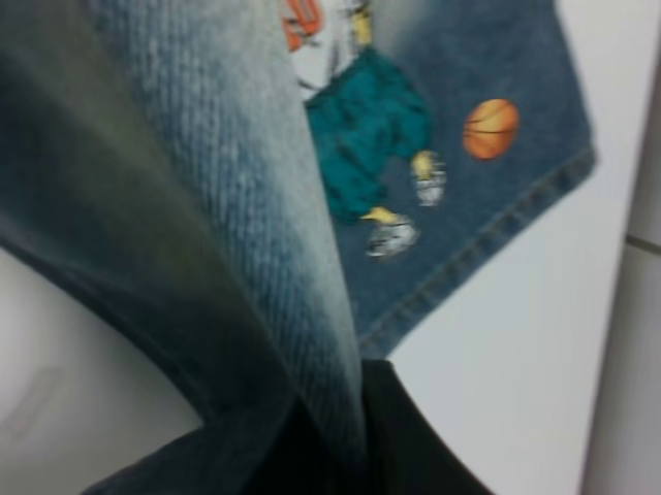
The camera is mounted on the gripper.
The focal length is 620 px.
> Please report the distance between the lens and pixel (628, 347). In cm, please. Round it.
41 cm
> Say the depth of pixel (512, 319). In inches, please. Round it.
14 in
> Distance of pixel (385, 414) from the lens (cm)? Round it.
10 cm
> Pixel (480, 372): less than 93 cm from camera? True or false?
true
